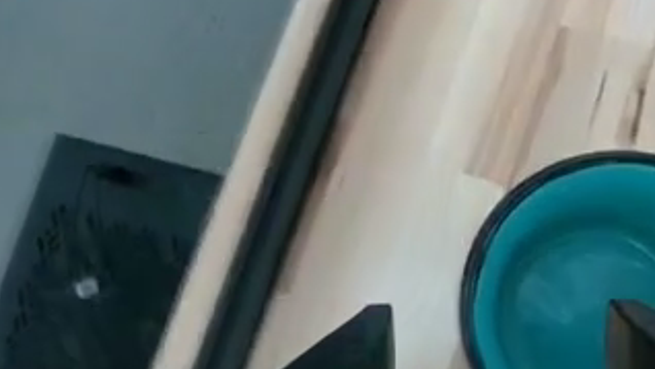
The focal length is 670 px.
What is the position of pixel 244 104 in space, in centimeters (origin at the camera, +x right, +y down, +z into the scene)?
(-15.3, -15.3, 132.9)

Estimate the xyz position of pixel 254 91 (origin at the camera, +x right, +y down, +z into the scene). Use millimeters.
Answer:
(-133, -176, 1328)

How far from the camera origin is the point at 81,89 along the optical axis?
1424mm

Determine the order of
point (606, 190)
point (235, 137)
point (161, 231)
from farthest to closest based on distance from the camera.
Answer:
point (235, 137), point (161, 231), point (606, 190)

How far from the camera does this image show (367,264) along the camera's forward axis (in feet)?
1.098

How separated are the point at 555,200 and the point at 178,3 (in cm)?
128.6

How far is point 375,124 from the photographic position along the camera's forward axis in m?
0.351

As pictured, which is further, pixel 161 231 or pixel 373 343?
pixel 161 231

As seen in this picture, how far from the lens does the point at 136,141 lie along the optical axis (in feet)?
4.478

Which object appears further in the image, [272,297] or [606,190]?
[272,297]

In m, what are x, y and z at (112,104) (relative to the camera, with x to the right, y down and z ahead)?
(-0.413, -0.156, 1.400)

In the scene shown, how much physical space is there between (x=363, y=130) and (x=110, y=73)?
1170 millimetres

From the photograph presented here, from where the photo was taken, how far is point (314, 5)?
0.362 metres

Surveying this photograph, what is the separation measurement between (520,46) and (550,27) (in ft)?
0.063

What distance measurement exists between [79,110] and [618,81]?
126.1 cm

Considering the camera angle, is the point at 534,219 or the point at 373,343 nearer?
the point at 373,343

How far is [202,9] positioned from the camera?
1.405 meters

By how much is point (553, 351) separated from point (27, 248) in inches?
21.95

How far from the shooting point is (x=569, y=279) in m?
0.302

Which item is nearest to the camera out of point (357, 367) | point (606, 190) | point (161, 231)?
point (357, 367)

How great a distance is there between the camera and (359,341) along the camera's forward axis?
0.290 feet

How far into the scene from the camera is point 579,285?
0.987ft

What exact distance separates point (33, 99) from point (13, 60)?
102 millimetres
